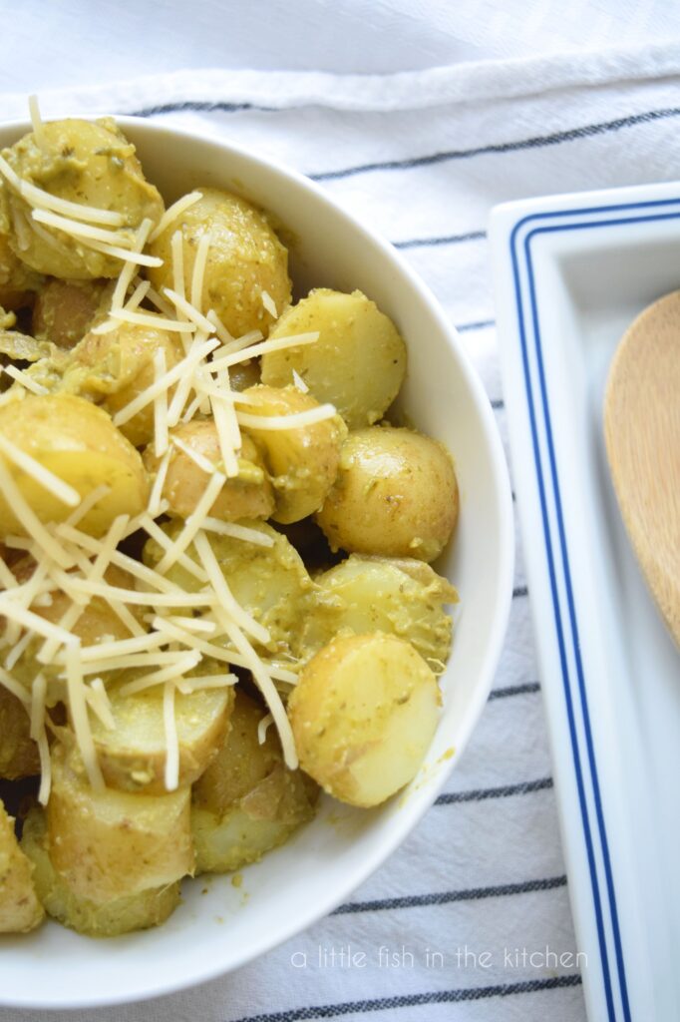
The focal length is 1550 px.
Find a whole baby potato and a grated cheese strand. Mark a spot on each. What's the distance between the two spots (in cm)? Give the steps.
Whole baby potato: at (364, 716), depth ≈ 34.1 cm
Grated cheese strand: at (264, 688), depth ≈ 34.1 cm
Offset in the image plane ≈ 2.3 cm
Depth offset = 34.1 − 34.1 = 0.0 cm
Straight-line distance = √(offset in the image plane² + depth offset²) = √(2.3² + 0.0²) = 2.3 cm
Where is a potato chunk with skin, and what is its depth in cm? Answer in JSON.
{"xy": [247, 797], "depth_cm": 35.6}
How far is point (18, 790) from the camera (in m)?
0.37
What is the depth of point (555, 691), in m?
0.42
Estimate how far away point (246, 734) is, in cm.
35.6
